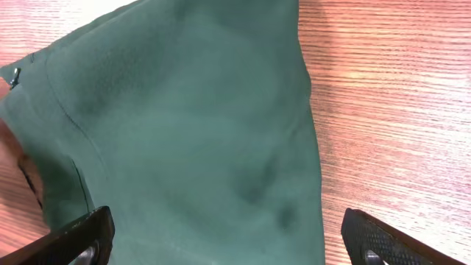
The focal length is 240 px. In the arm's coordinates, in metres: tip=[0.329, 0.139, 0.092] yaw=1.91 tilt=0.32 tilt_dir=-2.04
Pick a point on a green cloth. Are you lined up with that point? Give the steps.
Green cloth: pixel (156, 110)
Going straight down, the gripper lands at: (260, 154)
Error right in the picture ≈ -0.087 m
Error up in the picture ≈ 0.032 m
Picture right, in the arm's axes = (cos(yaw), sin(yaw)) = (cos(1.91), sin(1.91)) = (-0.333, 0.943)
Picture up, in the arm's axes = (-sin(yaw), cos(yaw)) = (-0.943, -0.333)
Move = error right × picture right + error up × picture up = -0.087 × (-0.333, 0.943) + 0.032 × (-0.943, -0.333) = (-0.001, -0.093) m
Goal = tip + move = (0.329, 0.139) + (-0.001, -0.093) = (0.328, 0.046) m
Length of the move = √((-0.001)² + (-0.093)²) = 0.093 m
Lined up (within 0.02 m)? 0.093 ≥ 0.02, so no
